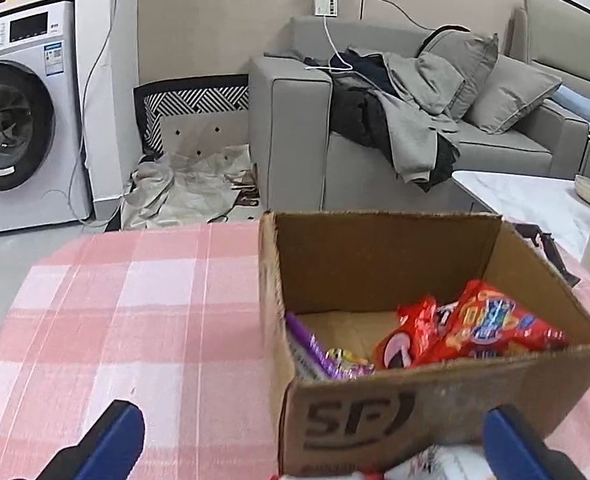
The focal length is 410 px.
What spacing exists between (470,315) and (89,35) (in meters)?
1.540

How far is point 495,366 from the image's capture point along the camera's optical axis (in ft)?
0.609

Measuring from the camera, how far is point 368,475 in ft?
0.734

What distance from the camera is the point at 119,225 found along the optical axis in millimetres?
1483

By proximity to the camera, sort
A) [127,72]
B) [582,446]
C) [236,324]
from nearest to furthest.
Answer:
[582,446] → [236,324] → [127,72]

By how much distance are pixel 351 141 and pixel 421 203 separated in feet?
1.258

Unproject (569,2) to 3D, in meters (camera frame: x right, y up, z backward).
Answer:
(1.762, 1.657, -1.901)

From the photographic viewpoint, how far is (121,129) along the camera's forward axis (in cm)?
154.2

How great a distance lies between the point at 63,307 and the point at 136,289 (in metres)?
0.083

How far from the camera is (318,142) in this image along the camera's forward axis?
137.3 centimetres

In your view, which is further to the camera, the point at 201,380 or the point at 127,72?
the point at 127,72

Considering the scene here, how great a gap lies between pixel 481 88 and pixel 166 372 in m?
1.795

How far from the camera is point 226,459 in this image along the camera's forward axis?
24.6cm

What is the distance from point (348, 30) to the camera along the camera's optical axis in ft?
5.693

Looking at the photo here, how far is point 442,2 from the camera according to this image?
1.848 m

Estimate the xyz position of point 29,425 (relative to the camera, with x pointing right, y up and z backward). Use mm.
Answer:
(-214, -139, -248)

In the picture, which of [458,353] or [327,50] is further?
[327,50]

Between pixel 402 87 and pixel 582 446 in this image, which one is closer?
pixel 582 446

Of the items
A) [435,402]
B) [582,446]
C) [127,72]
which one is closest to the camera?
[435,402]

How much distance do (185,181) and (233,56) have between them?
67.2 centimetres

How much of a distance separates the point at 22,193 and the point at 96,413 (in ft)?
5.028

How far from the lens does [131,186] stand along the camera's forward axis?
1.649m

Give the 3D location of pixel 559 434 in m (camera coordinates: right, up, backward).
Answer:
(0.218, -0.154, -0.254)
